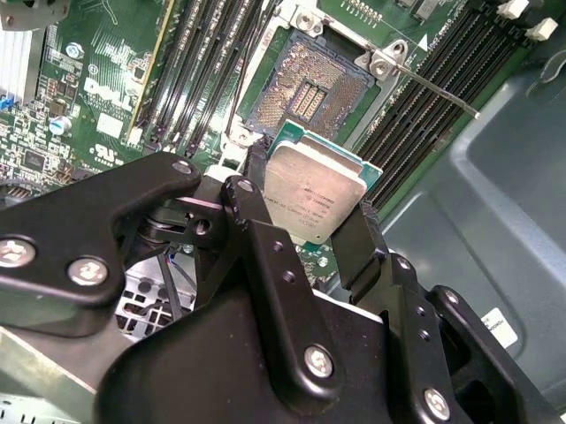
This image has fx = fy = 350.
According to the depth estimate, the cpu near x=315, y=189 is 15 cm from the camera.
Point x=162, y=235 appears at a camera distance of 10 cm.
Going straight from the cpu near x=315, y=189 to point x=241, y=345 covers 9 cm.
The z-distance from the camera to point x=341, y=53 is 18 cm.
